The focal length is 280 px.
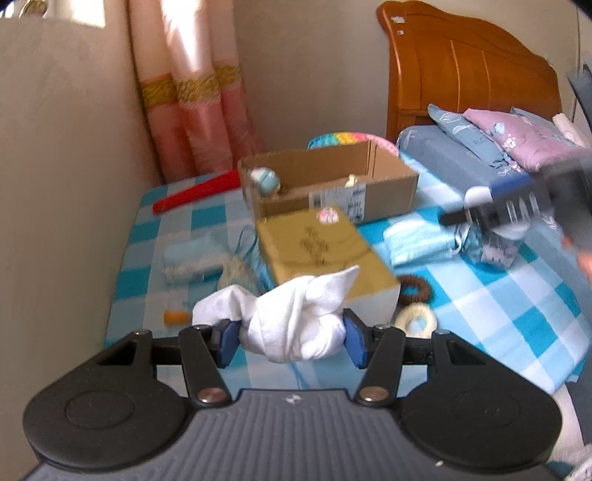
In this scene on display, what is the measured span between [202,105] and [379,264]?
473 mm

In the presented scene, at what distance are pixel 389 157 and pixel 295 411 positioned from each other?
421 millimetres

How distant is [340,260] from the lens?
0.24m

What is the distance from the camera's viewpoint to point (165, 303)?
0.950 ft

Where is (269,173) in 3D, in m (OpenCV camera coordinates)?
(-0.033, -0.108, 0.386)

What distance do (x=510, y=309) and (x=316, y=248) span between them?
0.24 m

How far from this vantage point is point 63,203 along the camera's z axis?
217 mm

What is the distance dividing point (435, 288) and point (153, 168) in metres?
0.62

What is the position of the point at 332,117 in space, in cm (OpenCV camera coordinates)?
(18.6, -61.3, 118.4)

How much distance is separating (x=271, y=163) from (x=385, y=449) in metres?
0.41

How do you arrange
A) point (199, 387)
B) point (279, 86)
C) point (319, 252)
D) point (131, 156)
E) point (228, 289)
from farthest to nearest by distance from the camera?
point (279, 86) → point (131, 156) → point (319, 252) → point (228, 289) → point (199, 387)

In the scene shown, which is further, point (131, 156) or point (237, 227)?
point (131, 156)

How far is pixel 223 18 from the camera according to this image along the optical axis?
1.466 ft

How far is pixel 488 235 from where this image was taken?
0.884 ft

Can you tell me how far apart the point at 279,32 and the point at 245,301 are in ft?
3.85

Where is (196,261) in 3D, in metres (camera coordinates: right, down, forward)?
(-0.110, 0.015, 0.300)

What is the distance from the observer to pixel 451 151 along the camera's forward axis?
34.17 inches

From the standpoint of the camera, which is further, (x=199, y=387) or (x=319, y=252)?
(x=319, y=252)

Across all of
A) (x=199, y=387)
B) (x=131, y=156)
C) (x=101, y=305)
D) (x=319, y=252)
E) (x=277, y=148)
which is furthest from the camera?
(x=277, y=148)

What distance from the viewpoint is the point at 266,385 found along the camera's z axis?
215 mm

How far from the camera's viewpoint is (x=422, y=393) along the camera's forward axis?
0.06 metres

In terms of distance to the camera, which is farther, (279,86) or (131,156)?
(279,86)

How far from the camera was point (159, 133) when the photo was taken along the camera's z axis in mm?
559
